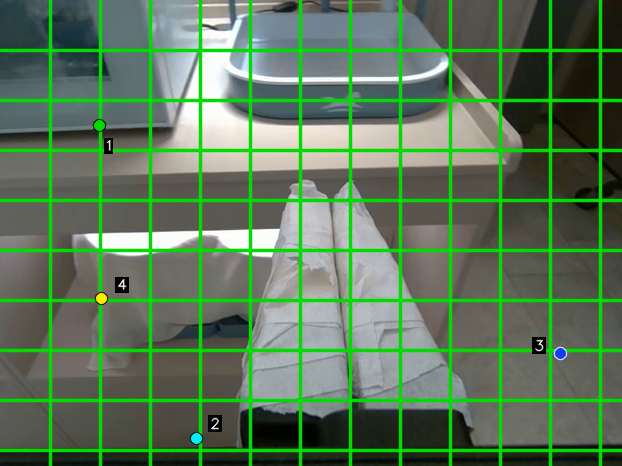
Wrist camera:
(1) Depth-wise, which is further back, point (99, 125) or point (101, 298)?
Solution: That's point (101, 298).
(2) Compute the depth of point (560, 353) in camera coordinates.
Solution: Close to 1.360 metres.
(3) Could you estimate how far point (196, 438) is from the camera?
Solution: That's 1.039 metres.
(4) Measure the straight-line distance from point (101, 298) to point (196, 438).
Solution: Straight line: 0.471 metres.
